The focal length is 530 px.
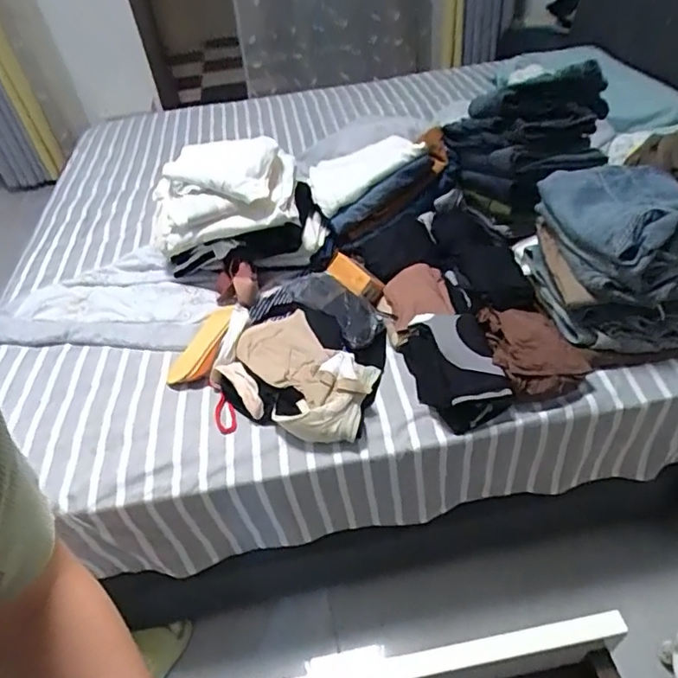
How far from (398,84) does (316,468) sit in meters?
1.88

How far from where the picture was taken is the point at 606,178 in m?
0.94

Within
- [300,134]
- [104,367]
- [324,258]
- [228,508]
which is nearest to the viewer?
[228,508]

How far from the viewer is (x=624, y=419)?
2.998ft

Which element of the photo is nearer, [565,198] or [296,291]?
[565,198]

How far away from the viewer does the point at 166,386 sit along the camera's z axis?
100.7cm

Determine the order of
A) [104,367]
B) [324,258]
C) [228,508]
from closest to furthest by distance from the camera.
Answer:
[228,508] < [104,367] < [324,258]

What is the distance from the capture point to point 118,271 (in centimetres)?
127.9

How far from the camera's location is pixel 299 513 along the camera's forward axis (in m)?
0.93

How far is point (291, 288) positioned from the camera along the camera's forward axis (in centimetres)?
112.9

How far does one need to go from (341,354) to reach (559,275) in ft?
1.37

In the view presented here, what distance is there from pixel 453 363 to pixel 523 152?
1.572 feet

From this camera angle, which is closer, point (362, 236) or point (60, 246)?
point (362, 236)

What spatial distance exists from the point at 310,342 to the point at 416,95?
1509 mm

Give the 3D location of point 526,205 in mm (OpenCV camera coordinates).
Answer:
(377, -269, 1060)

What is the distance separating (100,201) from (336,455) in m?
1.24

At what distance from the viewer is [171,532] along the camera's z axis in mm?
894

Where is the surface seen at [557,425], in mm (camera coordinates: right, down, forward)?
(371, 146, 893)

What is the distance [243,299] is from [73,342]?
1.208ft

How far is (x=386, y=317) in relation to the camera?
3.429 feet

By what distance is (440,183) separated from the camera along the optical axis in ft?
4.06

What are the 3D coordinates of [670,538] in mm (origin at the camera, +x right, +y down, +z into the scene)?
(695, 418, 1101)

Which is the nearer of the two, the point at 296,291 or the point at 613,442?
the point at 613,442
